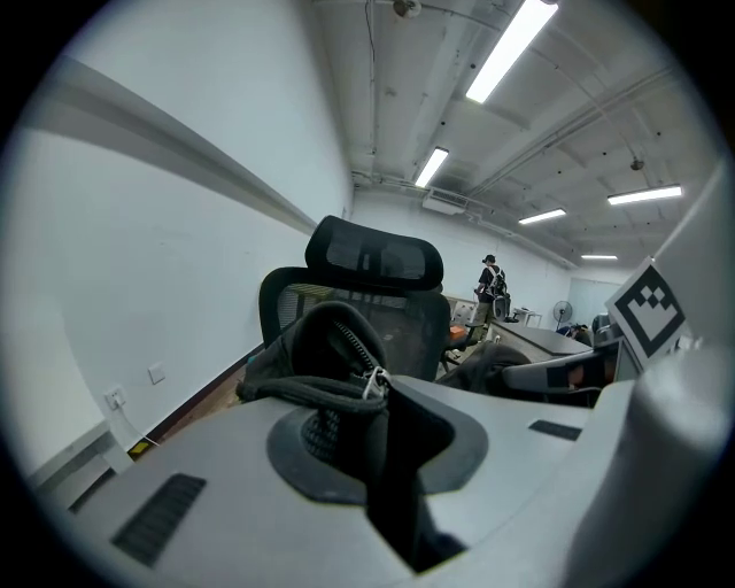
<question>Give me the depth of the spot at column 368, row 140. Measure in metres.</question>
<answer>That's 2.202 m.</answer>
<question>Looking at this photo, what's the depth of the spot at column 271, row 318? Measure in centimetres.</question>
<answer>About 33.8 cm.</answer>
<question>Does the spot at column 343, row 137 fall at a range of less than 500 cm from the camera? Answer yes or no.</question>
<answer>Yes</answer>
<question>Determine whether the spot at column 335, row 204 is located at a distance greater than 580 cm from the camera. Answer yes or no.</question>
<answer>No</answer>
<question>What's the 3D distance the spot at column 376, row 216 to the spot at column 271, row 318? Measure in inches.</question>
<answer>Around 158.6 in.</answer>
